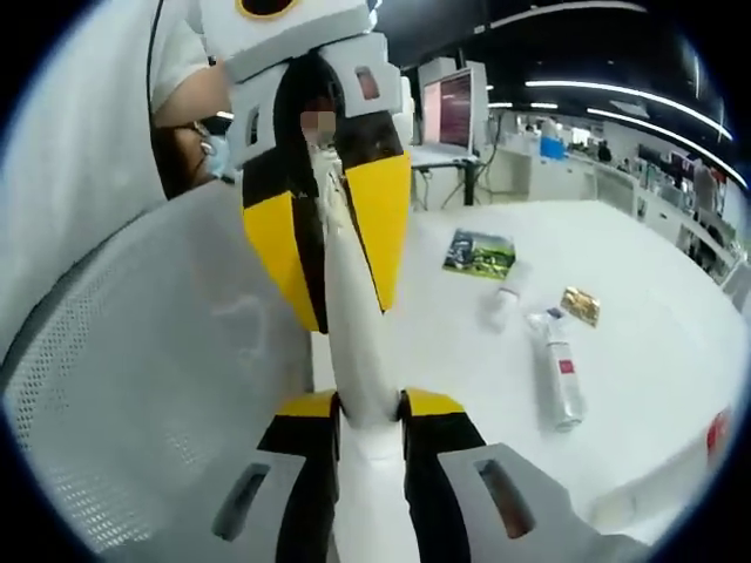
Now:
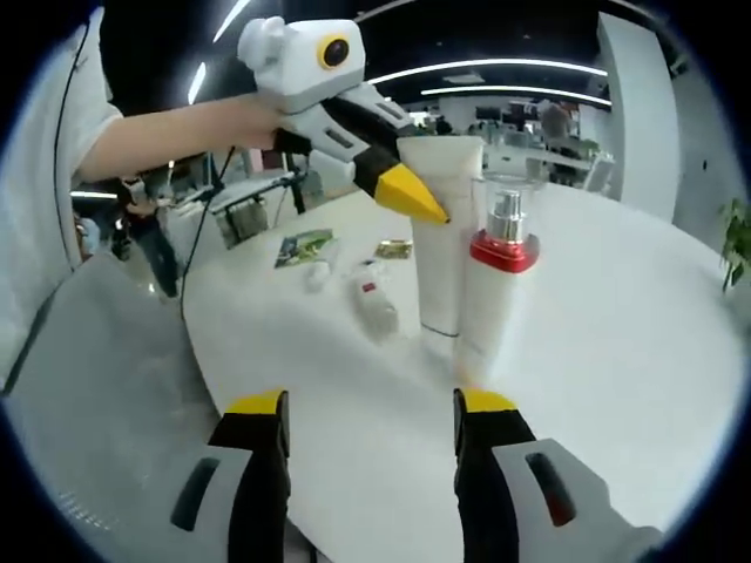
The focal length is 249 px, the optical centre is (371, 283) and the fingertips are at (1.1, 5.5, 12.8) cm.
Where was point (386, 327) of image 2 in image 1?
[568, 426]
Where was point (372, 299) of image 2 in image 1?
[568, 385]
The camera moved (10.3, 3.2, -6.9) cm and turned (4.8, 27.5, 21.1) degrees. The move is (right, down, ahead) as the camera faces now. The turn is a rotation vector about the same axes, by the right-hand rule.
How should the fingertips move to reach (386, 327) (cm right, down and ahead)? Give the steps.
Same point in image 1: (568, 426)
Lens distortion: too large to triangulate
Estimated depth ~ 26.3 cm
Right of the camera ~ 1.6 cm
Down from the camera ~ 4.8 cm
Offset = (right, down, depth) - fingertips = (1.6, 4.8, 26.3) - (1.1, 5.5, 12.8) = (0.5, -0.7, 13.5) cm
Would the fingertips close on that exact spot? no
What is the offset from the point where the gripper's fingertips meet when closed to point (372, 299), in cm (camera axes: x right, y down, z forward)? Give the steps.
Same point in image 1: (568, 385)
Lens distortion: too large to triangulate
Estimated depth ~ 27.2 cm
Right of the camera = (x - centre x) * depth / focal length = (372 - 371) * 27.2 / 249 = 0.1 cm
Down from the camera = (y - centre y) * depth / focal length = (299 - 283) * 27.2 / 249 = 1.7 cm
Offset = (right, down, depth) - fingertips = (0.1, 1.7, 27.2) - (1.1, 5.5, 12.8) = (-1.0, -3.8, 14.4) cm
Would the fingertips close on that exact spot? no
